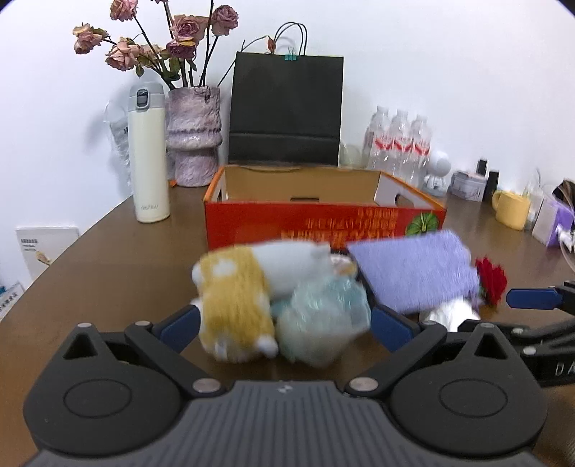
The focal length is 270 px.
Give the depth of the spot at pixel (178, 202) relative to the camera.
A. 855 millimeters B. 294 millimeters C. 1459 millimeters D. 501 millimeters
D
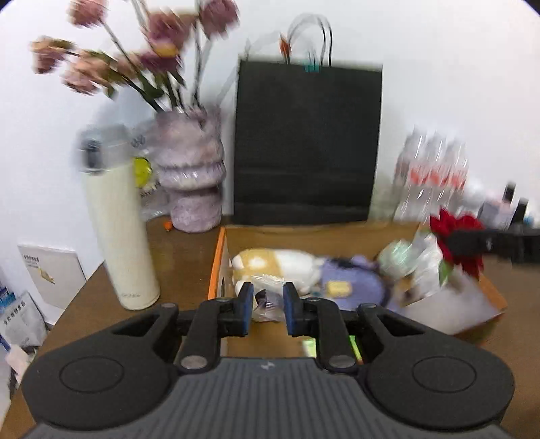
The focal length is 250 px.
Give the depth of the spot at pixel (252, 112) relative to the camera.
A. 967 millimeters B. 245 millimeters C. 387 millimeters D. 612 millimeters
C
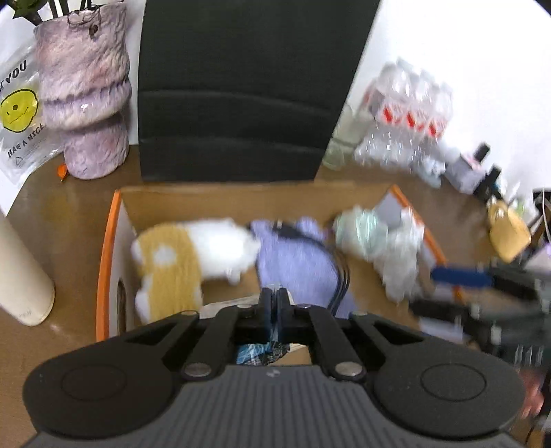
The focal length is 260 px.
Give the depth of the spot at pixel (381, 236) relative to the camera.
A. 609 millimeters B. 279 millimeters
B
